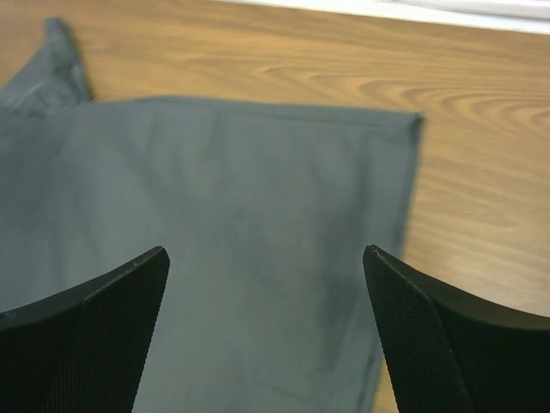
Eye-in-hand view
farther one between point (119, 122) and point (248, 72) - point (119, 122)
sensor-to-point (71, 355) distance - 0.080 m
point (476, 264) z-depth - 0.235 m
